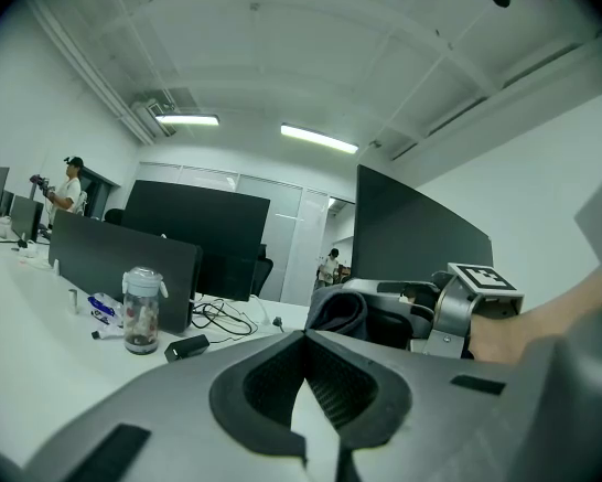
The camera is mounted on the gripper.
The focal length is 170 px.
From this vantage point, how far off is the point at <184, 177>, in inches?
104.0 in
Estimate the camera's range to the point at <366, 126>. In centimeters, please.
264.5 cm
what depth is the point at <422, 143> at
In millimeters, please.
2373 mm
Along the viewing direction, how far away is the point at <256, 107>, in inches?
103.3 in
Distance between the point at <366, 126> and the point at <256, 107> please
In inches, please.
81.8 in
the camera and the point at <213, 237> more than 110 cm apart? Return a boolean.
False
